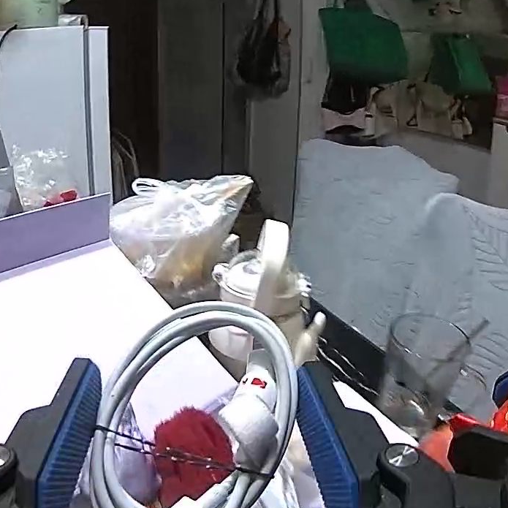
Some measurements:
Query: Horizontal direction for moving the plastic bag near (x=180, y=226) to the white fridge near (x=20, y=101)? (left/right)
Result: left
Query: Estimate the width of the plastic bag near (x=180, y=226): is it below 10 in? (Y/N)
Result: Y
Query: Depth from the camera, the plastic bag near (x=180, y=226) as reference: is the white fridge near (x=20, y=101) farther or closer?
Result: farther
